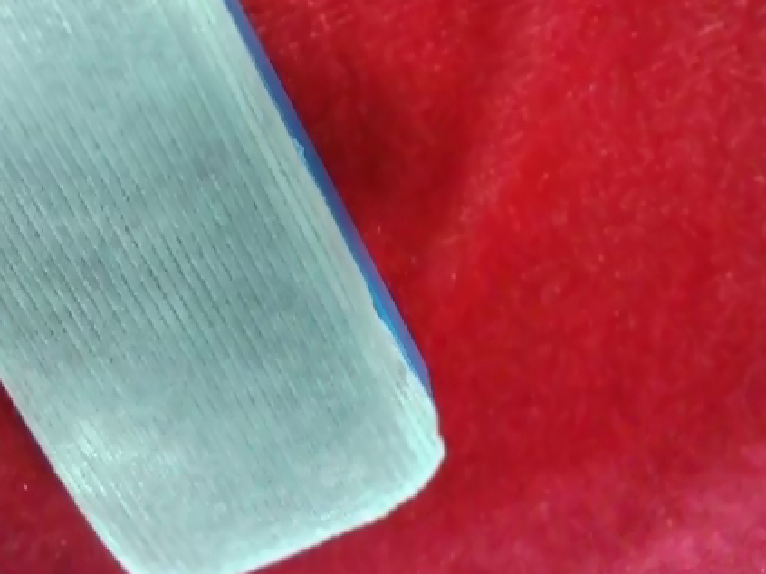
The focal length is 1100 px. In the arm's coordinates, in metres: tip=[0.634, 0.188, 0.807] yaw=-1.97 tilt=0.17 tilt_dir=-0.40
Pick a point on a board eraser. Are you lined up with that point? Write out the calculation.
Board eraser: at (13, 28)
Spot straight below the gripper: (381, 258)
Offset right in the image ≈ -0.046 m
Offset up in the image ≈ 0.038 m
Image right, in the arm's axes = (cos(yaw), sin(yaw)) = (cos(-1.97), sin(-1.97)) = (-0.389, -0.921)
Image up, in the arm's axes = (-sin(yaw), cos(yaw)) = (0.921, -0.389)
Move = offset right · image right + offset up · image up = -0.046 · (-0.389, -0.921) + 0.038 · (0.921, -0.389) = (0.053, 0.028) m
Goal = tip + move = (0.634, 0.188) + (0.053, 0.028) = (0.687, 0.216) m
Length of the move = √(0.053² + 0.028²) = 0.060 m
Lined up (within 0.02 m)? 0.060 ≥ 0.02, so no
